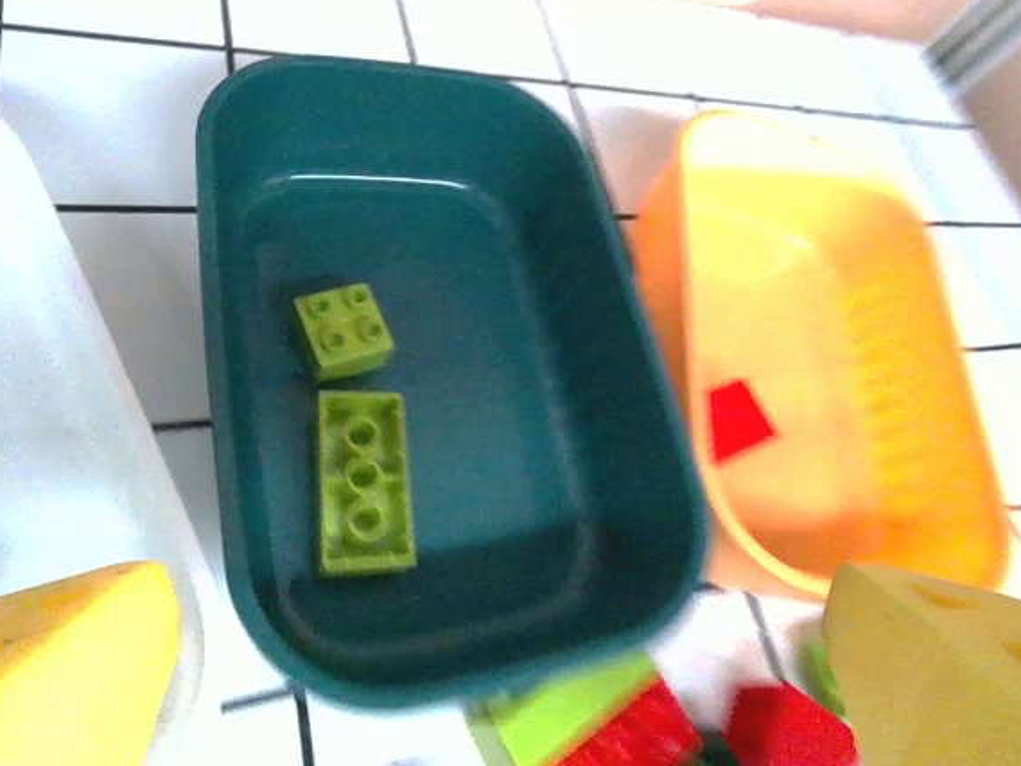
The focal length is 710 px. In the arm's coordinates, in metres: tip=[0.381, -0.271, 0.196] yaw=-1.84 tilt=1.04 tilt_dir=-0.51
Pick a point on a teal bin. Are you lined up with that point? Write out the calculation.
Teal bin: pixel (402, 74)
Spot straight below the gripper: (330, 676)
Offset right in the picture ≈ 0.002 m
Offset up in the picture ≈ 0.232 m
Picture right, in the arm's axes = (cos(yaw), sin(yaw)) = (cos(-1.84), sin(-1.84)) = (-0.266, -0.964)
Picture up, in the arm's axes = (-sin(yaw), cos(yaw)) = (0.964, -0.266)
Move = offset right * picture right + offset up * picture up = 0.002 * (-0.266, -0.964) + 0.232 * (0.964, -0.266) = (0.223, -0.064) m
Goal = tip + move = (0.381, -0.271) + (0.223, -0.064) = (0.604, -0.335) m
Length of the move = sqrt(0.223^2 + (-0.064)^2) = 0.232 m
Lined up (within 0.02 m)? 0.232 >= 0.02, so no
